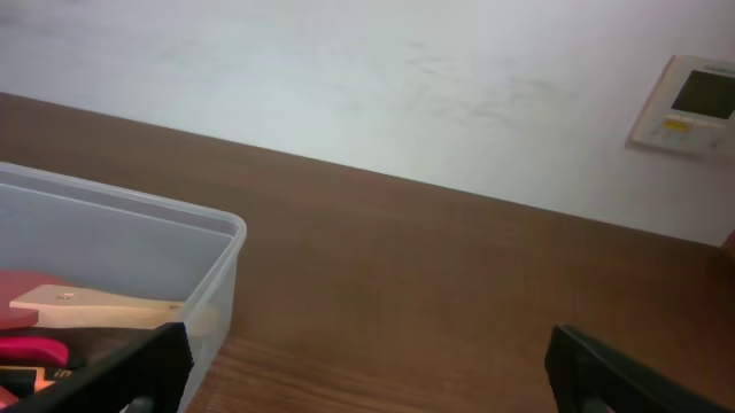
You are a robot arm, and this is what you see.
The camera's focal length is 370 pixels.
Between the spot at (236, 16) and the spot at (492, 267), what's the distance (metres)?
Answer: 0.498 metres
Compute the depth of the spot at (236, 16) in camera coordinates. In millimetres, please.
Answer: 541 millimetres
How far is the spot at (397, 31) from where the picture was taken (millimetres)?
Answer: 525 millimetres
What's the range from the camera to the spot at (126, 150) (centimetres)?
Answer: 53.8 centimetres
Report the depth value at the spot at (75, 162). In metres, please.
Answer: 0.483 metres
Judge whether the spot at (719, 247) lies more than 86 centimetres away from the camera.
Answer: nope
